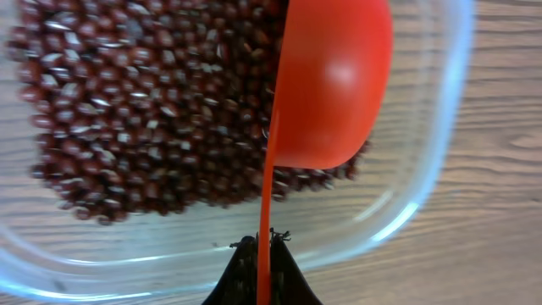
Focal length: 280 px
Find the depth of the point at (175, 120). Tell me briefly.
Somewhere near 11.5 cm.
please estimate depth for the point at (405, 228)
Tell me briefly.
Estimated at 21.3 cm.
I need to know: is the point at (90, 85) over 7 cm from the camera?
yes
is the point at (200, 275) nearer to camera compared to the point at (128, 118)
no
Camera-to-point at (21, 108) range? Tell me briefly.
The depth is 12.8 cm.
Distance, the point at (128, 118) to the point at (405, 228)? Tell me briefly.
roughly 20.6 cm
Is the point at (417, 80) more than 10 cm from where the picture was taken?
yes
I'd like to know the distance between the point at (90, 85) and the point at (200, 275). Tell me briefly.
Around 13.9 cm, point to point.
